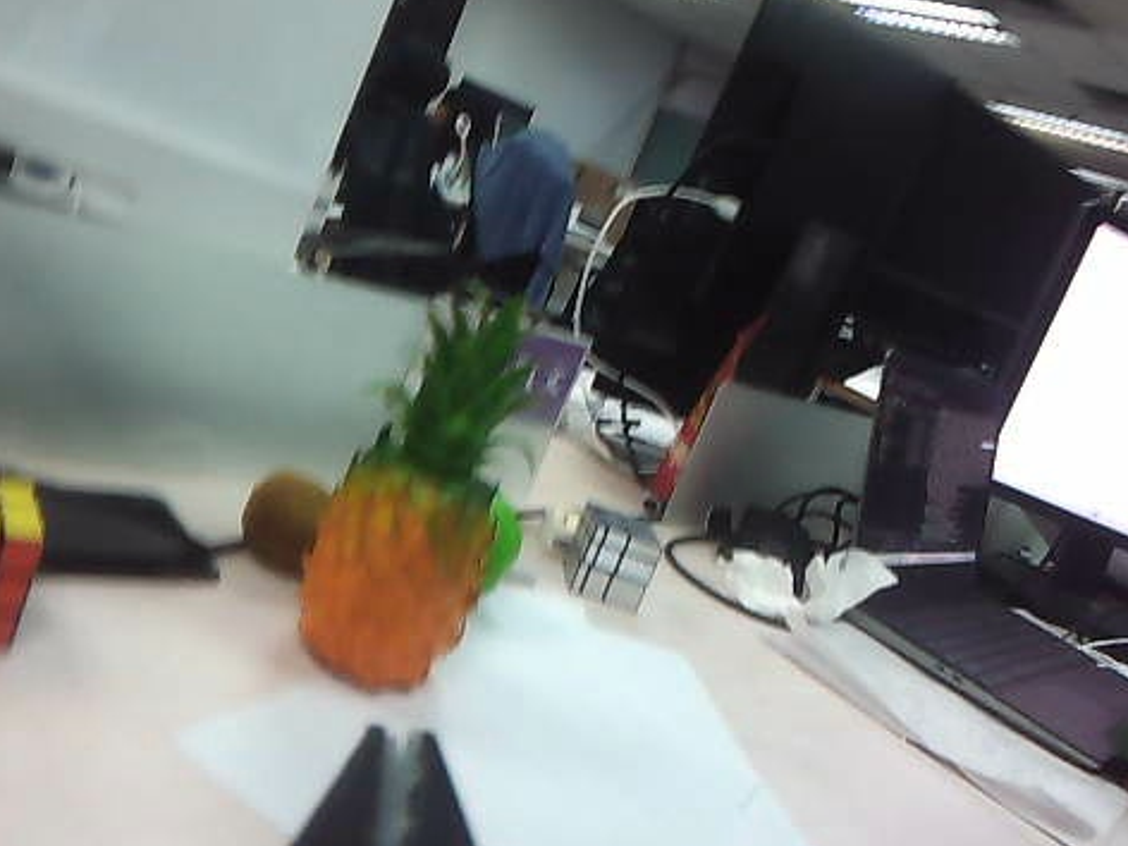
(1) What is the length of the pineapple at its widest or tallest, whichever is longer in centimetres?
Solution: about 21.9 cm
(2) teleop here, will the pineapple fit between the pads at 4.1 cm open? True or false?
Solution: false
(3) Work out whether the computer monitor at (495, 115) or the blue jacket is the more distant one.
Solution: the computer monitor
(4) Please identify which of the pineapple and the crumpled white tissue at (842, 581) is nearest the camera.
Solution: the pineapple
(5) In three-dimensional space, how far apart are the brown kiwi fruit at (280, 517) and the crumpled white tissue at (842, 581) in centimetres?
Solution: about 56.2 cm
